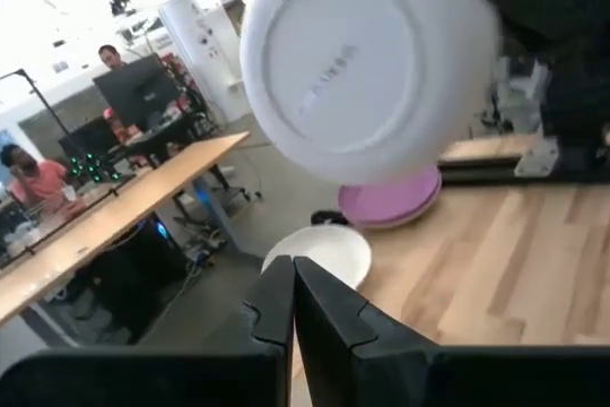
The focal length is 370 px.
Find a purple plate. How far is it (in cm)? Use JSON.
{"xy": [373, 204], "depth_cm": 72.1}
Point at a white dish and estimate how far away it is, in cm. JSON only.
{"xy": [330, 243], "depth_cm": 69.3}
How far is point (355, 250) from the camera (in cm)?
64.3
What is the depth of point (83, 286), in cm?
211.3
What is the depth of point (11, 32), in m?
3.85
